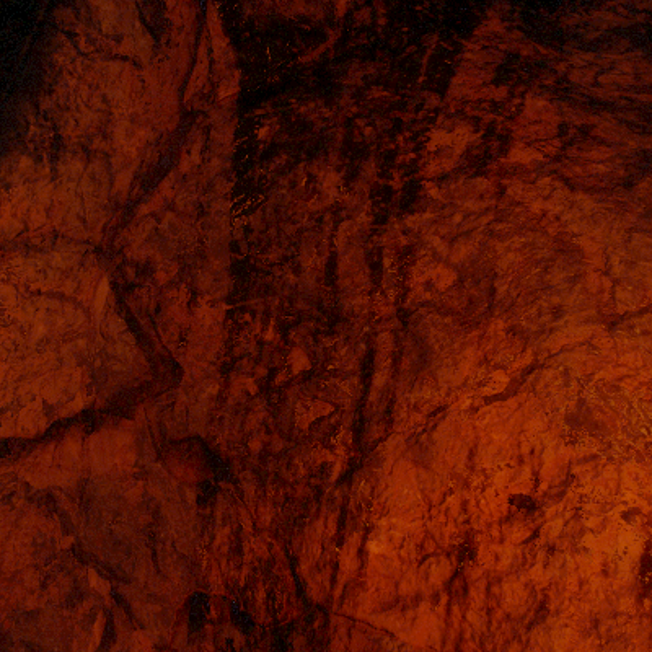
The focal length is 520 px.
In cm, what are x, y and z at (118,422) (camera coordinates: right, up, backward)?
(-77, -36, -195)

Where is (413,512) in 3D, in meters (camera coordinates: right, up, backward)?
(0.24, -0.50, -1.41)

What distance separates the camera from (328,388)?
1.68 m

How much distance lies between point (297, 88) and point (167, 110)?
0.68 meters

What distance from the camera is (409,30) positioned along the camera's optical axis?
2025 millimetres

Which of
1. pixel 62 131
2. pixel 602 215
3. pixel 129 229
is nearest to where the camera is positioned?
pixel 602 215

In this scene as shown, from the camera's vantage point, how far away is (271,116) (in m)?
2.00

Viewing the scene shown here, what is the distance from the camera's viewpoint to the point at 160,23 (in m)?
2.38

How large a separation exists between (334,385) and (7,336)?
1.62m

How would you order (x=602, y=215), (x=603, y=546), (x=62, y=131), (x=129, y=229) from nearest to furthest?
(x=603, y=546), (x=602, y=215), (x=129, y=229), (x=62, y=131)

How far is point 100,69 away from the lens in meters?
2.48

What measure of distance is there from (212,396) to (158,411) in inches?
9.1

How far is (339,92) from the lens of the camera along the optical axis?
1956 mm

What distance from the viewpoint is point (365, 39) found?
6.66ft

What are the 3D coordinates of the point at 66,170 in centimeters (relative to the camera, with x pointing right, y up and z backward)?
(-123, 74, -248)

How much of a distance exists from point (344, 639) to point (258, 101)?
1861 mm

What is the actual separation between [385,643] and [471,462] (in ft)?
1.67

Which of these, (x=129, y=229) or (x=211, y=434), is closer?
(x=211, y=434)

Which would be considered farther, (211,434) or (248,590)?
(211,434)

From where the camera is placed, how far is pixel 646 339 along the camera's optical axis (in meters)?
1.30

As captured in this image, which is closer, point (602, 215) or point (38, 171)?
point (602, 215)

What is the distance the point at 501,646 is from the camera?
3.95ft

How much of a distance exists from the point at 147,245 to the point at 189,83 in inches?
28.3
